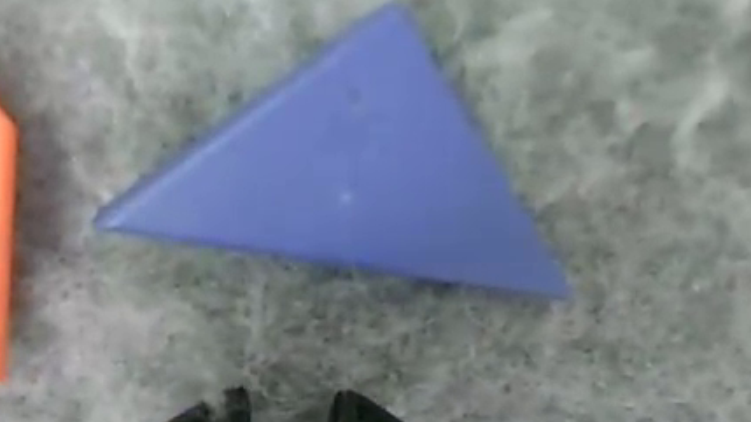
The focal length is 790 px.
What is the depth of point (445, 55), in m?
0.110
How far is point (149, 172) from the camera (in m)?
0.112
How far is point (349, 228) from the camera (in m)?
0.103
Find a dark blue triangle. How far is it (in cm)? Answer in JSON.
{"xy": [356, 177], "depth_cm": 10.1}
